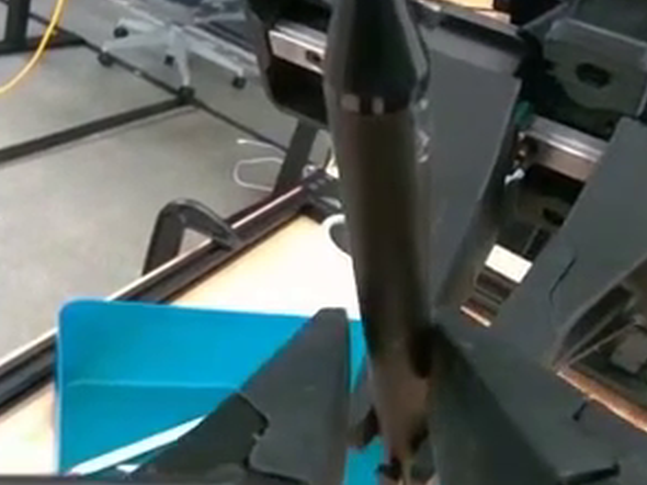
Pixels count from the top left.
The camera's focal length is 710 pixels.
Prompt: Under 0.4 m from the camera, pixel (448,53)? Answer yes or no.
Response: Yes.

Prompt: How far away from the viewer does pixel (141,435) sit, in meters?
Response: 0.465

Prompt: For this image, determine the depth of pixel (216,205). I need it in meters.
Response: 2.396

Prompt: Give me the range from the camera to pixel (106,260). I need it in meters.
Response: 1.976

Prompt: Next: pixel (299,220) or pixel (273,299), which is closer to the camera?
Response: pixel (273,299)

Prompt: Let me know the depth of pixel (62,279). I need it in meters.
Response: 1.847

